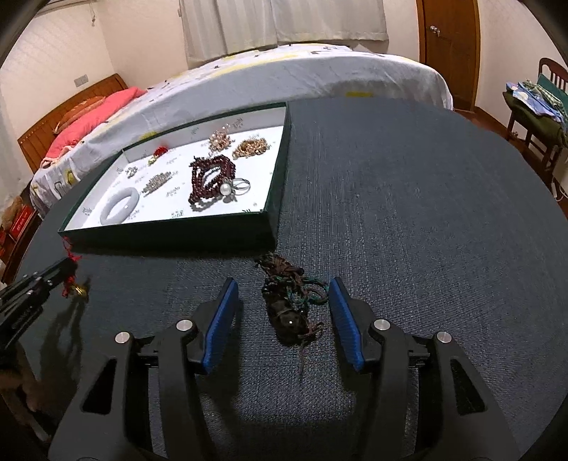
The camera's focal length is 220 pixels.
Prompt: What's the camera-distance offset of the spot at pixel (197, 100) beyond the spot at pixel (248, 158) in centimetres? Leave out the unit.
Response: 21.6

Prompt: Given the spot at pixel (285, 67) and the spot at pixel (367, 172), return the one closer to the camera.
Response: spot at pixel (367, 172)

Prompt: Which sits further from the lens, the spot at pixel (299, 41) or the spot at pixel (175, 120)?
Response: spot at pixel (299, 41)

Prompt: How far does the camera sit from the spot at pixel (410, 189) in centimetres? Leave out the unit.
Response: 16.9

